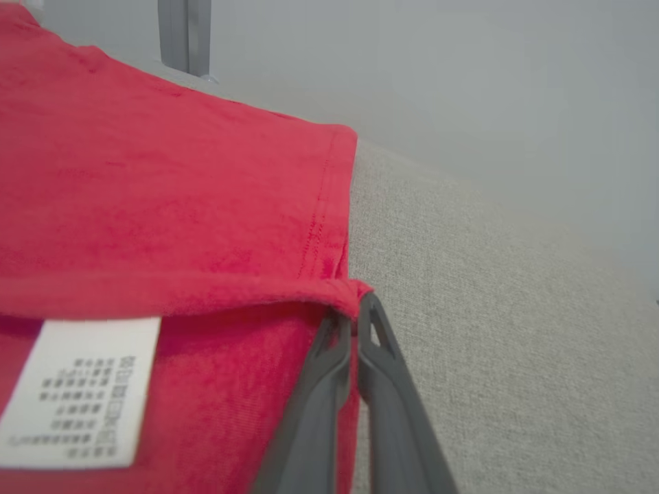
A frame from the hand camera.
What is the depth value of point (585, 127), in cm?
46.1 cm
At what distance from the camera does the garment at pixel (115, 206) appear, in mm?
128 mm
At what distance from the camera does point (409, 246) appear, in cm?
19.2 cm
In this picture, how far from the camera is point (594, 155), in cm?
48.4 cm
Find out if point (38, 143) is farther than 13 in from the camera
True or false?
false
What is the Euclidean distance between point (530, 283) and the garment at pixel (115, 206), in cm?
22.4 cm
